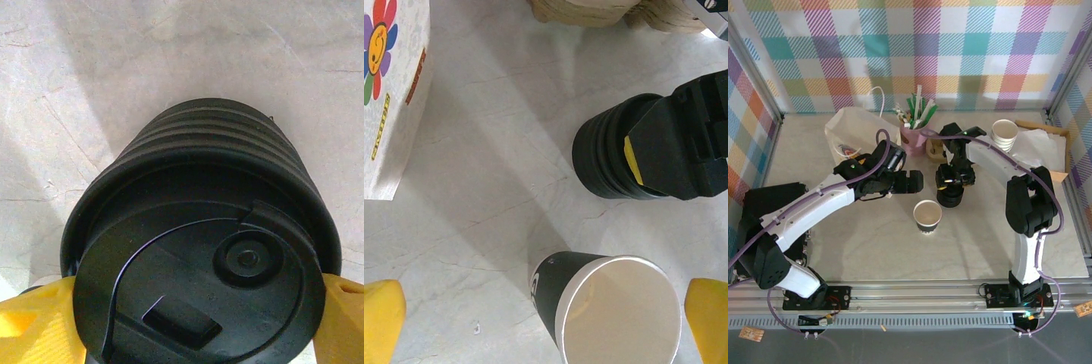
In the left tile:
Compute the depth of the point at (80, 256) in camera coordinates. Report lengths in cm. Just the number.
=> 9.5
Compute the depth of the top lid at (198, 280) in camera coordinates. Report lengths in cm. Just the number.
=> 8.0
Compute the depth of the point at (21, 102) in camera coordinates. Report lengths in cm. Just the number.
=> 15.5
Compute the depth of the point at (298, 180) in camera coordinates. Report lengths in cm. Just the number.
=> 7.9
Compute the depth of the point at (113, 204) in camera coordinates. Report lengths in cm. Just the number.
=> 8.3
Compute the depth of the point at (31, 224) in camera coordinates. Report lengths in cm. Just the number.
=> 18.7
